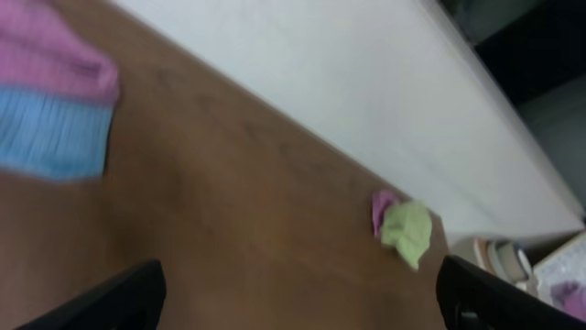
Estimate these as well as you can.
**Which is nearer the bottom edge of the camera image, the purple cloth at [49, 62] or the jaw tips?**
The jaw tips.

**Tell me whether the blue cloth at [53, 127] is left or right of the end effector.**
Left.

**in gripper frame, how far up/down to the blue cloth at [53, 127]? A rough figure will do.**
Down by 4 centimeters.

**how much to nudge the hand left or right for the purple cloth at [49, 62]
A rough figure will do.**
Left by 30 centimeters.

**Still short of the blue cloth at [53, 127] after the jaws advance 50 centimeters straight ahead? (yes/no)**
No.

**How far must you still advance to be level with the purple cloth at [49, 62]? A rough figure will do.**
31 centimeters.

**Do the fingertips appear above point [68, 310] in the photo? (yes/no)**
Yes.

